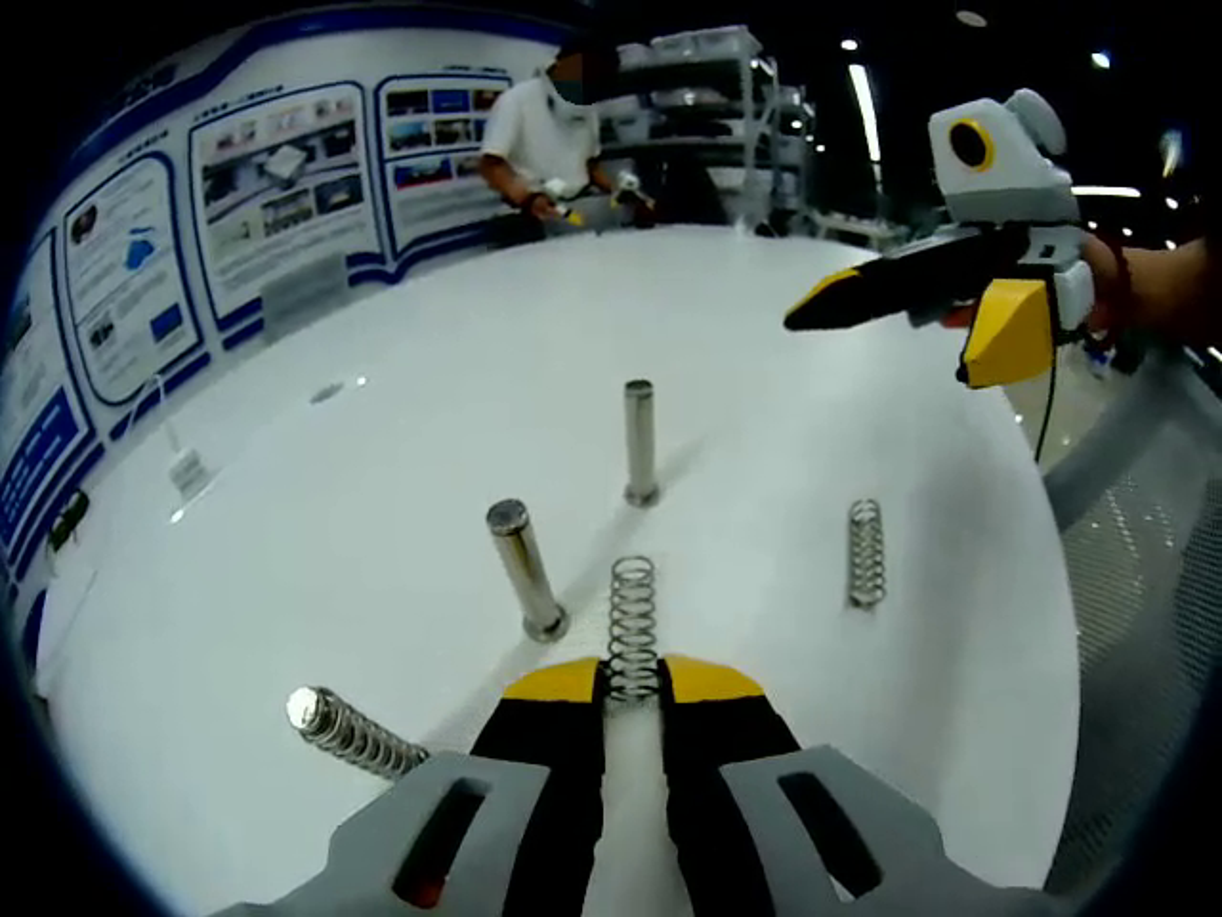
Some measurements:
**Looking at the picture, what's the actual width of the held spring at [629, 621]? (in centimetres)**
1.7 cm.

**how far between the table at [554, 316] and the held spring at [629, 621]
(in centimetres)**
37.8 cm.

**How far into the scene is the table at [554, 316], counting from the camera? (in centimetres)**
43.2 cm.

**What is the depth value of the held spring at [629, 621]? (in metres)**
0.141 m.

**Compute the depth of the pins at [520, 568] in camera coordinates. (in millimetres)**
112 mm.

